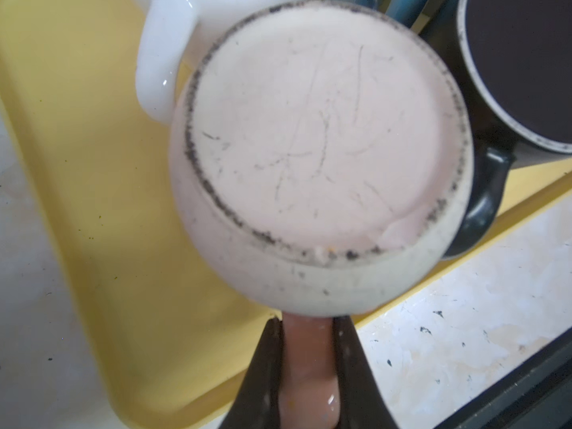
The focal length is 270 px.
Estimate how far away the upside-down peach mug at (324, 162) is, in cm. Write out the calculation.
Real size ≈ 7.5 cm
Edge pixels: (196, 70), (446, 249)
Size in the image = sqrt((446 - 196)^2 + (249 - 70)^2) = 307 px
Distance = focal length * real size / size in the image = 270 * 7.5 / 307 = 6.6 cm
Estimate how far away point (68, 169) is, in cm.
15.8
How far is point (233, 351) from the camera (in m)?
0.159
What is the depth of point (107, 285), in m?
0.154
